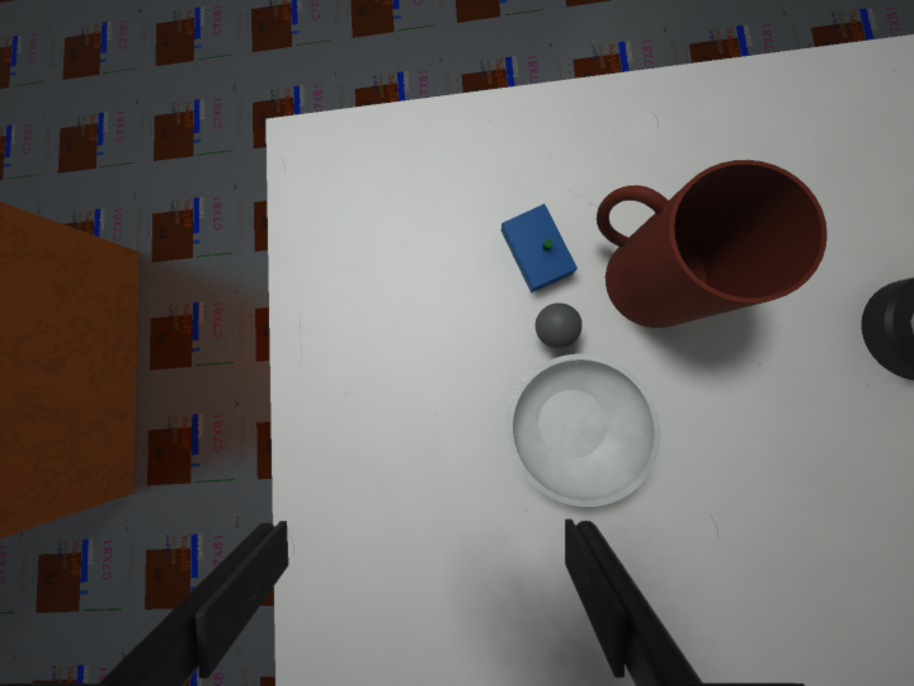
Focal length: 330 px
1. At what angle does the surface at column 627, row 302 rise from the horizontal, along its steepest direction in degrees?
90
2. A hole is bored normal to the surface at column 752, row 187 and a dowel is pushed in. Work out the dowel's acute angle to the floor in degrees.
0
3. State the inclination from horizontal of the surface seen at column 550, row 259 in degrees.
0
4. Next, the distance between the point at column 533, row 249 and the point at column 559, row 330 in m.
0.082
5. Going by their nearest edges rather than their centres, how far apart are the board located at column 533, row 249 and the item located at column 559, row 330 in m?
0.020
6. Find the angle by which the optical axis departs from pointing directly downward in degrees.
7
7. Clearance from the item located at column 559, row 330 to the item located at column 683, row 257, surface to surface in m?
0.040
